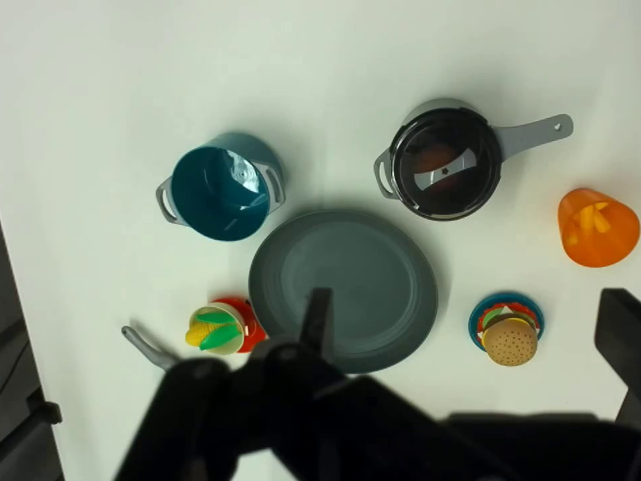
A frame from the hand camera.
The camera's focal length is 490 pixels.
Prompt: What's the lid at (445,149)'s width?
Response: 4.5 in

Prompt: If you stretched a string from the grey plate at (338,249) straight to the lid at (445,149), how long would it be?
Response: 8.6 in

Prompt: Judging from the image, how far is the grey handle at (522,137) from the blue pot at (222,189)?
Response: 14.7 in

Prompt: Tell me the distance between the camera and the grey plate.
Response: 25.5 in

